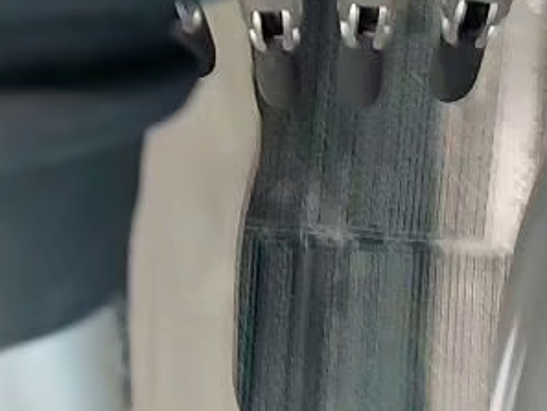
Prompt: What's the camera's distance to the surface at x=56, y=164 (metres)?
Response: roughly 0.057 metres

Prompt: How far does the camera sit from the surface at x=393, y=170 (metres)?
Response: roughly 0.556 metres

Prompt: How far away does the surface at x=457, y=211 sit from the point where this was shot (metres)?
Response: roughly 0.516 metres

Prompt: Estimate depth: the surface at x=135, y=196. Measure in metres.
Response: roughly 0.067 metres

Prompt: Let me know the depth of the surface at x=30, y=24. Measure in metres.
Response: roughly 0.051 metres

